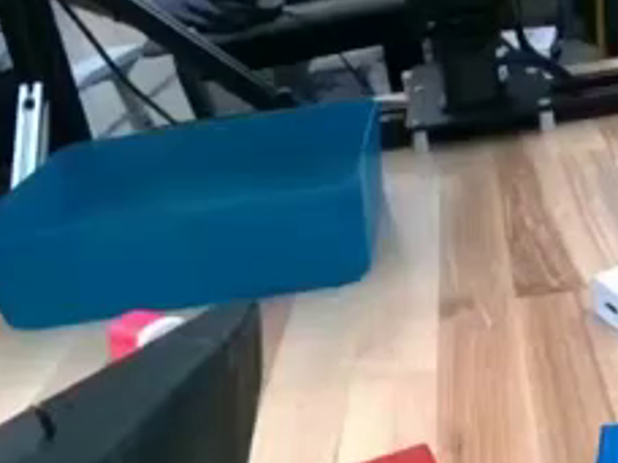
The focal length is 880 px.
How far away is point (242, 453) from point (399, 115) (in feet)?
2.226

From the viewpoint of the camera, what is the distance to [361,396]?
430 millimetres

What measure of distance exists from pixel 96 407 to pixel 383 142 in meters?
0.691

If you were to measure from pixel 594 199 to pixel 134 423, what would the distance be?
0.541m

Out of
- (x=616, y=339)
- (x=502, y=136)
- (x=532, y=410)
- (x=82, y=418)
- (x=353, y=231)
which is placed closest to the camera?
(x=82, y=418)

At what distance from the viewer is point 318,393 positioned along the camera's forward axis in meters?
0.442

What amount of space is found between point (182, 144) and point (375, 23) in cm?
48.8

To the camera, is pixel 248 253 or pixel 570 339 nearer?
pixel 570 339

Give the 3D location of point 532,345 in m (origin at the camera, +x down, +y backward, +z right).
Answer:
(0.057, -0.436, 0.113)

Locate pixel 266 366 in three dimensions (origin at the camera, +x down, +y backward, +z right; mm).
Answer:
(72, -478, -20)

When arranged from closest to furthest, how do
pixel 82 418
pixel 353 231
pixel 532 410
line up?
pixel 82 418
pixel 532 410
pixel 353 231

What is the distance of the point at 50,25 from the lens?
76.6 cm

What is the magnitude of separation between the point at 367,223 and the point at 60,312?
200mm

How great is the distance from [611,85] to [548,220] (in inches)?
10.00

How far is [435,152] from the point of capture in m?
0.726

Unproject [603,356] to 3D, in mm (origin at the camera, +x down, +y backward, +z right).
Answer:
(60, -411, 142)

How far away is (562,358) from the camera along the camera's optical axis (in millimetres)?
417

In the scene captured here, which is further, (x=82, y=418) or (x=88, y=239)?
(x=88, y=239)

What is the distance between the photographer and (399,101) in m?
0.808

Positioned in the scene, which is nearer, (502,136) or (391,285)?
(391,285)

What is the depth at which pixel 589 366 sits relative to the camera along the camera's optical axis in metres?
0.407

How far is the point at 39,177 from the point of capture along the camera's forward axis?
649 millimetres

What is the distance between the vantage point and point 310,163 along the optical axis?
683 mm
